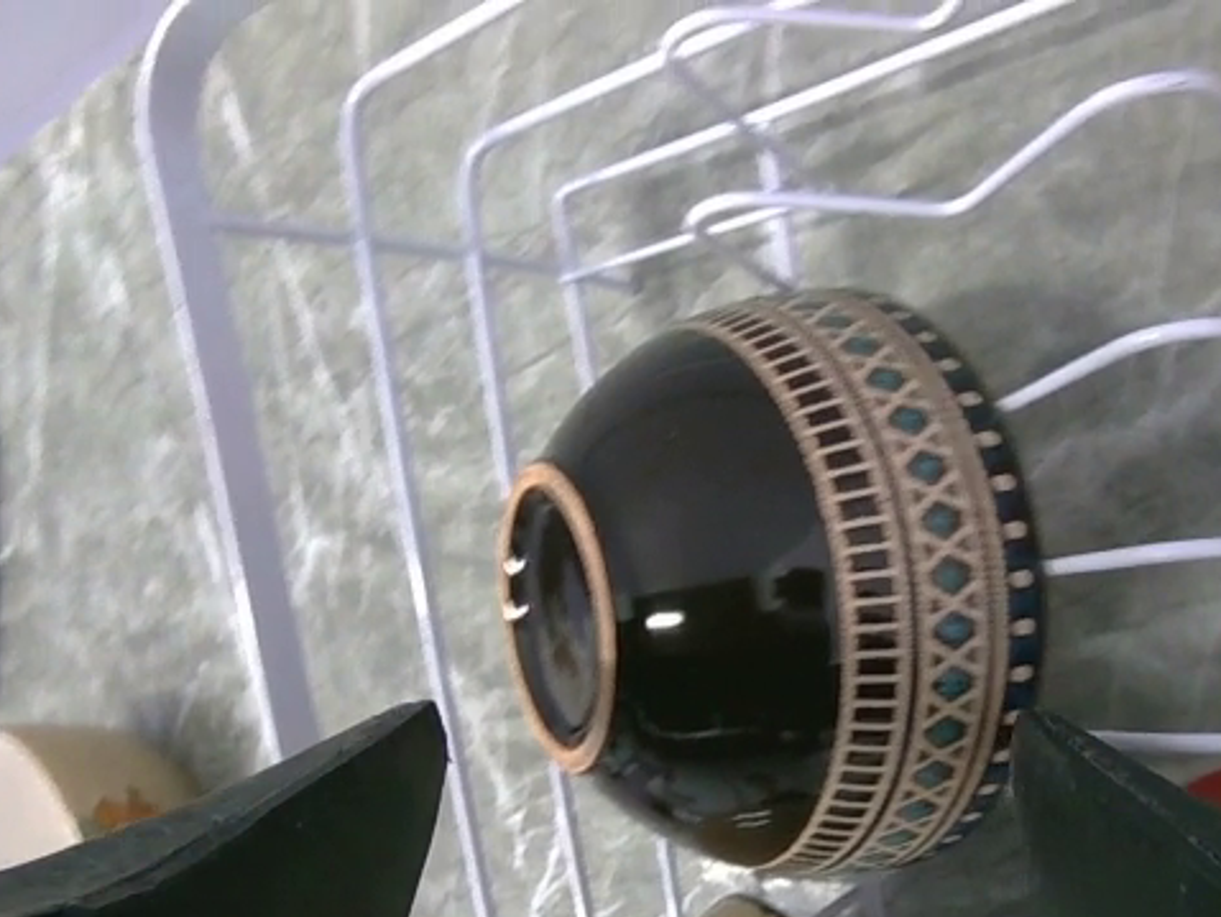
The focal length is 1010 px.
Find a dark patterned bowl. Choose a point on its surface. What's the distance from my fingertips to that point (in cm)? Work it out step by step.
Where the fingertips would meet: at (721, 732), depth ≈ 14.9 cm
Dark patterned bowl: at (775, 588), depth ≈ 14.5 cm
Ahead = object depth − fingertip depth = 14.5 − 14.9 = -0.4 cm
Right of the fingertips ≈ 0.8 cm
Down from the fingertips ≈ -2.1 cm
Straight-line distance = √(ahead² + right² + down²) = √((-0.4)² + 0.8² + (-2.1)²) = 2.3 cm
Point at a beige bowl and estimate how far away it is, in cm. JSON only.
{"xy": [65, 785], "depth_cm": 37.2}
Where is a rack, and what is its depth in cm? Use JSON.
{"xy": [752, 228], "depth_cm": 25.2}
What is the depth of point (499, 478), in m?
0.311
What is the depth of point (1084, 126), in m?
0.208
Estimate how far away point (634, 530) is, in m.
0.150
